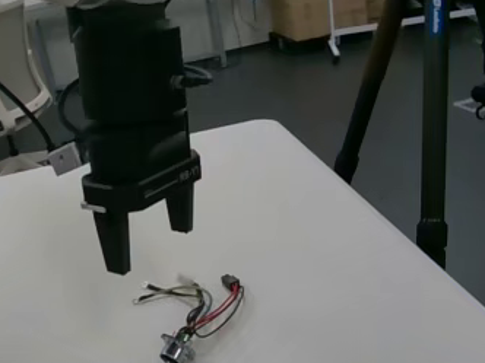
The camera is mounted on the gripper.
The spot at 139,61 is 0.303 m above the table.
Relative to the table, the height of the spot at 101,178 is 0.217 m.
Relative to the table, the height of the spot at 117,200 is 0.201 m.
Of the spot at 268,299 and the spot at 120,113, the spot at 268,299 is lower.
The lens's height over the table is 0.381 m.
